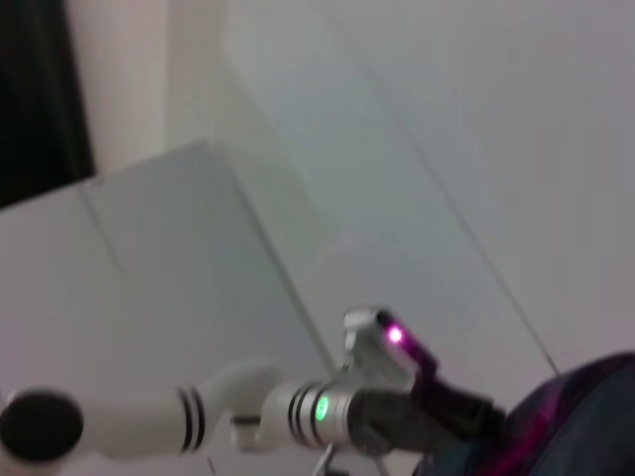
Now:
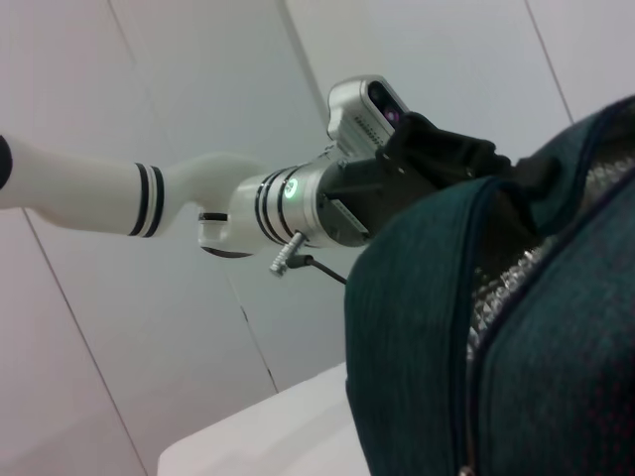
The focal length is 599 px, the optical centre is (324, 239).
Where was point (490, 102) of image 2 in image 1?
[468, 312]
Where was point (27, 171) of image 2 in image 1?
[93, 422]
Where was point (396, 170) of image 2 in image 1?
[408, 404]
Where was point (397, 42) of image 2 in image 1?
[380, 262]
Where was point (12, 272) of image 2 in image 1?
out of view
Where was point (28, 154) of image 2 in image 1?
[94, 407]
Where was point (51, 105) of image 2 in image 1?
[61, 334]
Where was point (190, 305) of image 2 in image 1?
out of view
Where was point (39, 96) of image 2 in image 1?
[50, 326]
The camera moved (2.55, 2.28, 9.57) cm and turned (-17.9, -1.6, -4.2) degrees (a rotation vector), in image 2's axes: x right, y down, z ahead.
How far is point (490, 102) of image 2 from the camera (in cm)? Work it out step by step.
In image 1: (468, 312)
Lens distortion: small
With the camera's turn undone = (468, 312) rotated by (17.9, 1.6, 4.2) degrees = (488, 134)
Parallax in y = 134 - 102 = 32 px
Pixels from centre = 134 - 239 = -105 px
Depth = (focal length * move down - pixels from centre * move ahead) / parallax = (599 * 2.28 - (-105) * 9.57) / 32 = (1365.72 - (-1004.85)) / 32 = 2370.57 / 32 = 74.1 cm
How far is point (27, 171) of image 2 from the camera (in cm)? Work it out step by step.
In image 1: (93, 422)
Lens distortion: small
With the camera's turn undone = (93, 422) rotated by (17.9, 1.6, 4.2) degrees = (115, 213)
Parallax in x = 115 - 27 = 88 px
Pixels from centre = 115 - 324 = -209 px
Depth = (focal length * move right - pixels from centre * move ahead) / parallax = (599 * 2.55 - (-209) * 9.57) / 88 = (1527.45 - (-2000.13)) / 88 = 3527.58 / 88 = 40.1 cm
